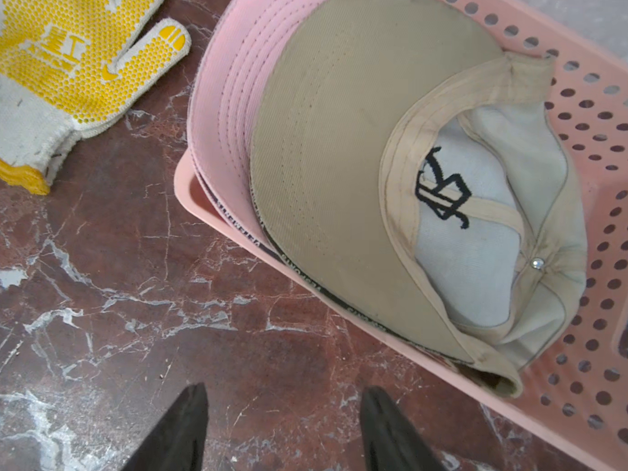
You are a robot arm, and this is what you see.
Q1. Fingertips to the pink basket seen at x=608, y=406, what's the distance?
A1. About 22.0 cm.

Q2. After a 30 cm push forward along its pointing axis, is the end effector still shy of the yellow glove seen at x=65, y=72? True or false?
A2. False.

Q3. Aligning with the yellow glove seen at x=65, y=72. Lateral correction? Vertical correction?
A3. Left: 17.1 cm, then up: 8.0 cm.

